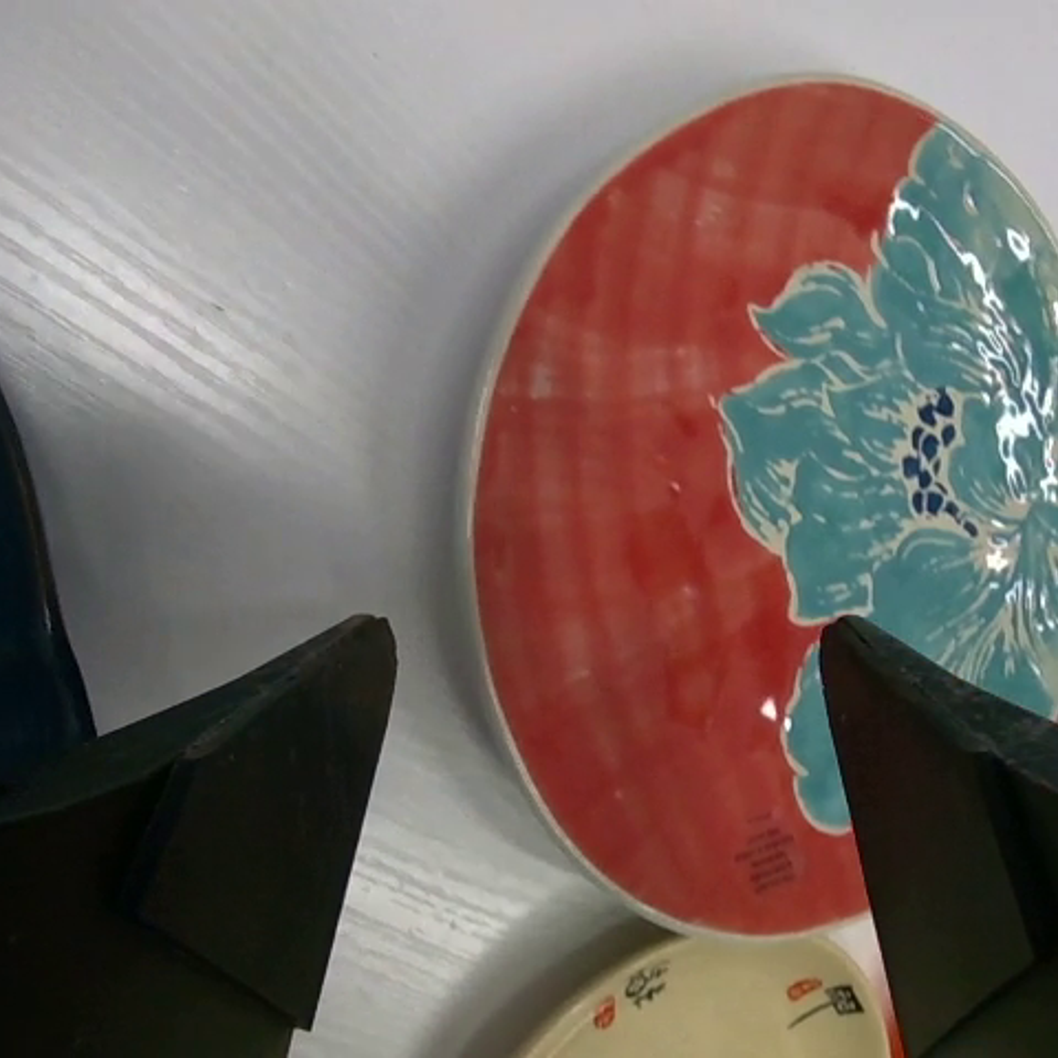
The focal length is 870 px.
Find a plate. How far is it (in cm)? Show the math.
Position in the image: (794, 386)
Endpoints: (726, 933), (845, 82)
Size in the image = √((845 - 726)² + (933 - 82)²) = 859 px
Physical size ≈ 20.7 cm
Distance = focal length × physical size / size in the image = 870 × 20.7 / 859 = 21.0 cm
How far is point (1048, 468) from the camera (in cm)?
26.9
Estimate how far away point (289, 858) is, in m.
0.109
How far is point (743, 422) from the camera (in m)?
0.216
